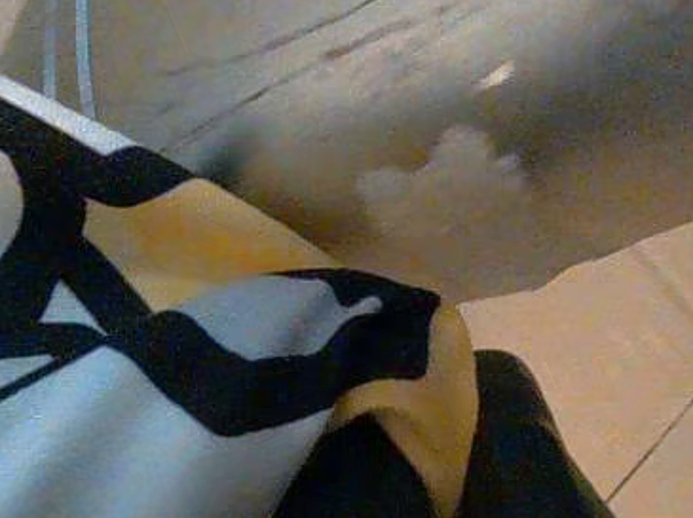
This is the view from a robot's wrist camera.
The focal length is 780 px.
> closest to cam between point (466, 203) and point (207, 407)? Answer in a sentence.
Point (207, 407) is nearer.
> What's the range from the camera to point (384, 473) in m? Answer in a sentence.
Its depth is about 0.065 m.
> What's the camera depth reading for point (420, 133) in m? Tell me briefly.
Depth: 0.094 m.
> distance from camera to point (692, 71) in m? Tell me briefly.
About 0.084 m from the camera.
